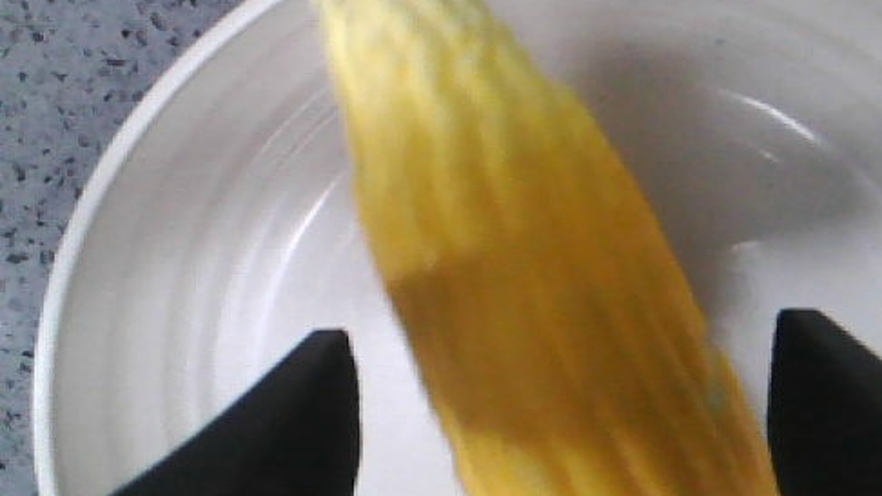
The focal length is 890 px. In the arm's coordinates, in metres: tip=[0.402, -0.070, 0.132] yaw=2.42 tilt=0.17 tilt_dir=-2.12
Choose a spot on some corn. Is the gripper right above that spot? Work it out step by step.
Corn: at (603, 431)
Going straight down, the gripper lands at: (561, 376)
Gap right in the image ≈ 0.005 m
Gap up in the image ≈ -0.006 m
Image right, in the arm's axes = (cos(yaw), sin(yaw)) = (cos(2.42), sin(2.42)) = (-0.751, 0.661)
Image up, in the arm's axes = (-sin(yaw), cos(yaw)) = (-0.661, -0.751)
Move = gap right × image right + gap up × image up = 0.005 × (-0.751, 0.661) + (-0.006) × (-0.661, -0.751) = (0.000, 0.008) m
Target = tip + move = (0.402, -0.070) + (0.000, 0.008) = (0.402, -0.062) m
Length of the move = √(0.000² + 0.008²) = 0.008 m
Lined up (within 0.02 m)? 0.008 < 0.02, so yes
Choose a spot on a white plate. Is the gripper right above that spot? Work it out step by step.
White plate: at (853, 149)
Going straight down, the gripper lands at: (561, 376)
Gap right in the image ≈ 0.051 m
Gap up in the image ≈ 0.022 m
Image right, in the arm's axes = (cos(yaw), sin(yaw)) = (cos(2.42), sin(2.42)) = (-0.751, 0.661)
Image up, in the arm's axes = (-sin(yaw), cos(yaw)) = (-0.661, -0.751)
Move = gap right × image right + gap up × image up = 0.051 × (-0.751, 0.661) + 0.022 × (-0.661, -0.751) = (-0.053, 0.017) m
Target = tip + move = (0.402, -0.070) + (-0.053, 0.017) = (0.349, -0.053) m
Length of the move = √((-0.053)² + 0.017²) = 0.056 m
Lined up (within 0.02 m)? 0.056 ≥ 0.02, so no
